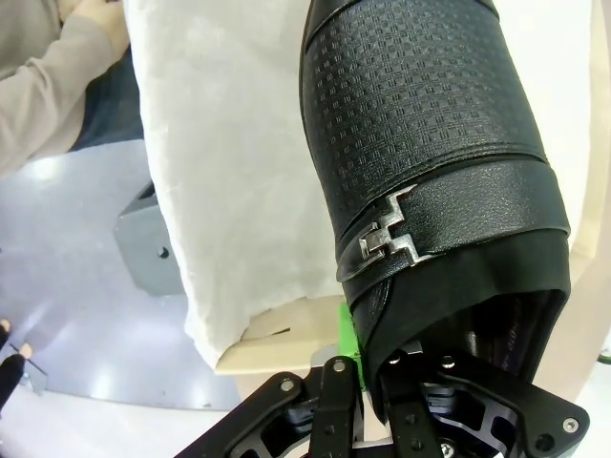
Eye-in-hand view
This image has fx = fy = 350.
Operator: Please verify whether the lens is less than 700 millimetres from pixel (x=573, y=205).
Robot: yes
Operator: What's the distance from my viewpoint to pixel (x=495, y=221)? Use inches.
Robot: I'd say 3.4 inches.
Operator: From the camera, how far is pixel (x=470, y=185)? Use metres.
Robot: The depth is 0.090 metres.
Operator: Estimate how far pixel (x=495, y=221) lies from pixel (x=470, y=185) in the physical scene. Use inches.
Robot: Roughly 0.5 inches in a straight line.
